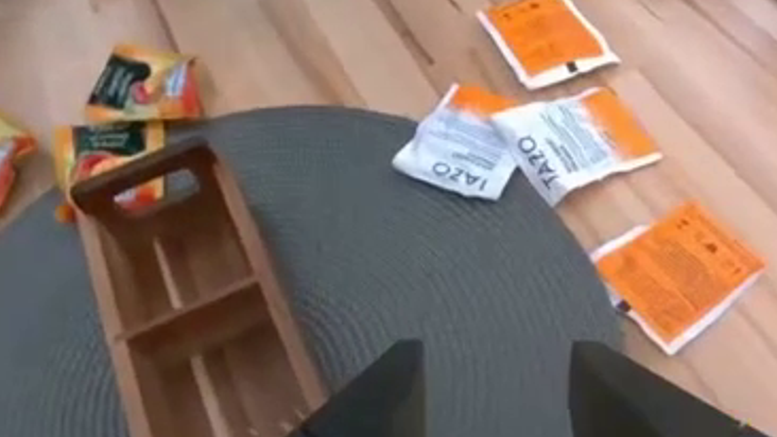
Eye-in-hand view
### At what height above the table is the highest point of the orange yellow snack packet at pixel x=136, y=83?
0.017m

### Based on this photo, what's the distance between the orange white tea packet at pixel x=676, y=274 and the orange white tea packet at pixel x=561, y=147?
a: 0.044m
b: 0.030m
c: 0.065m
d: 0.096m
d

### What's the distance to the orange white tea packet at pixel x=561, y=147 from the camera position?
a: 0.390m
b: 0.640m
a

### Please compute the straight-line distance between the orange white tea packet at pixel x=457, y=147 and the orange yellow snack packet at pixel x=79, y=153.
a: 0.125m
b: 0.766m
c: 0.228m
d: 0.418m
c

